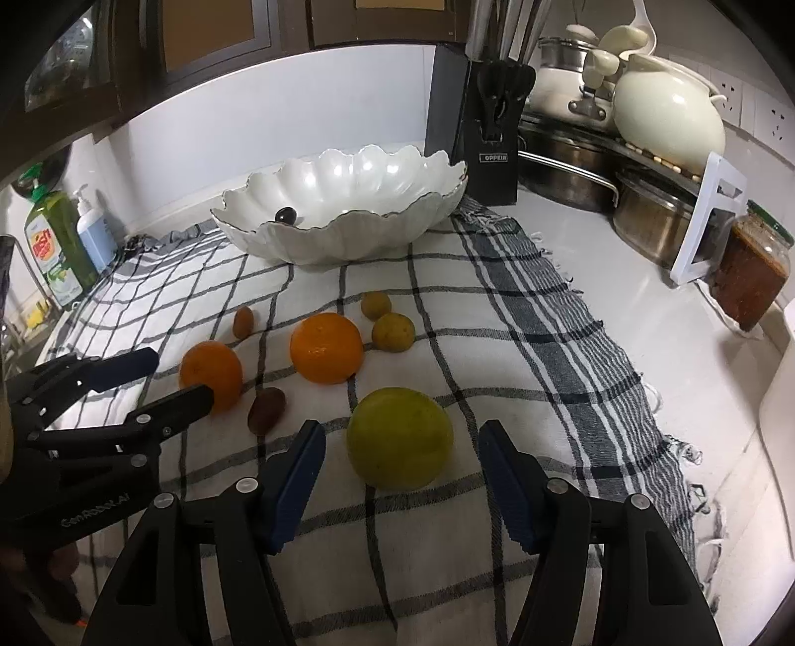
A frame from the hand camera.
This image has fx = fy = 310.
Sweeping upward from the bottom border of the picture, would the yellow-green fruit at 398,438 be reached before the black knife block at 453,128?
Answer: Yes
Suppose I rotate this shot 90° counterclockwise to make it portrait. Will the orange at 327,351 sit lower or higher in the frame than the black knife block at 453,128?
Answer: Lower
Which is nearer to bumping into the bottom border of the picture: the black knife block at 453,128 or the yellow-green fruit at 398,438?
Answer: The yellow-green fruit
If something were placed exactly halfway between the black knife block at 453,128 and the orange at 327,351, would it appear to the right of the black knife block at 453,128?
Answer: No
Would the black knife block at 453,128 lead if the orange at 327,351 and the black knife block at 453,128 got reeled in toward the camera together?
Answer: No
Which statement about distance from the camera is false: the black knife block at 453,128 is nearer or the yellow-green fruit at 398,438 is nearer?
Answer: The black knife block is nearer
